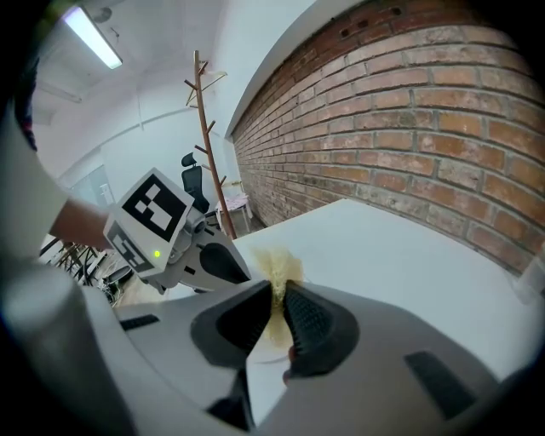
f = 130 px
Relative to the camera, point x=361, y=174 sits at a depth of 0.383 m.
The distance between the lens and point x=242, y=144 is 1.572 m.
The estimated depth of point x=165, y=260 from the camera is 0.085 m.
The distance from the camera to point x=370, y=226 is 0.292 m.
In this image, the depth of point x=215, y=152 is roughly 2.019 m.
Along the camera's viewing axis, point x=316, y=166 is 0.570 m out.
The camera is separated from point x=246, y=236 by 0.339 m.
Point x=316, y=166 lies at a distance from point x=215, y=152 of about 2.136 m.
